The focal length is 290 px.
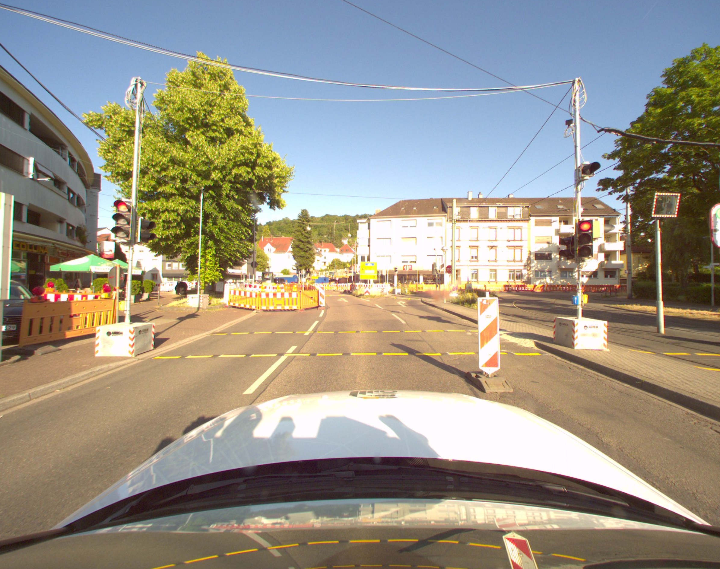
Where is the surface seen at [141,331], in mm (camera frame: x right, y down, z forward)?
(-4754, 1008, 6568)

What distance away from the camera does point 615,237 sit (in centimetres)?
4524

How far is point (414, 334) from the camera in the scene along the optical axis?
841 centimetres

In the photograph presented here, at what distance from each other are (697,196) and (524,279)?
116ft

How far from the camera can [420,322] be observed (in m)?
10.8

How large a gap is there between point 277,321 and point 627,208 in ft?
57.9

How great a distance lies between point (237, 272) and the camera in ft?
205

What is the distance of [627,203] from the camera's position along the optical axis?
1612 cm

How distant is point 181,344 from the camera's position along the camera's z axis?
782cm

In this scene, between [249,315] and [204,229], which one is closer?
[249,315]

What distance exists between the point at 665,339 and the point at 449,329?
5.92 m

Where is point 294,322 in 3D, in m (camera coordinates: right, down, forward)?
(-2.48, 1.42, 11.32)

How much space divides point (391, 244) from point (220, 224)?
1379 inches

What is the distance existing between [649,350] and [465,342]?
4376 mm

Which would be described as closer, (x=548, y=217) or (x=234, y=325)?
(x=234, y=325)

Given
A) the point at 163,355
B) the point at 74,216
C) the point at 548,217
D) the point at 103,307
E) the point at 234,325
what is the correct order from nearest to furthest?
the point at 163,355 → the point at 103,307 → the point at 234,325 → the point at 74,216 → the point at 548,217

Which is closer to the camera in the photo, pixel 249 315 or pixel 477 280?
pixel 249 315

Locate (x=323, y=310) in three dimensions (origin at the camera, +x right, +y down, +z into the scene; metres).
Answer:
(-1.95, 1.37, 15.91)

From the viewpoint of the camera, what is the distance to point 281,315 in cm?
1382

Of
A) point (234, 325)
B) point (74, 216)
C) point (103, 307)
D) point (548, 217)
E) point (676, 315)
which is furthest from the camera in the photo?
point (548, 217)

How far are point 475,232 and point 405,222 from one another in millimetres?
11439

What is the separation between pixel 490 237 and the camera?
46342 millimetres

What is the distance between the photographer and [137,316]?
1259 cm
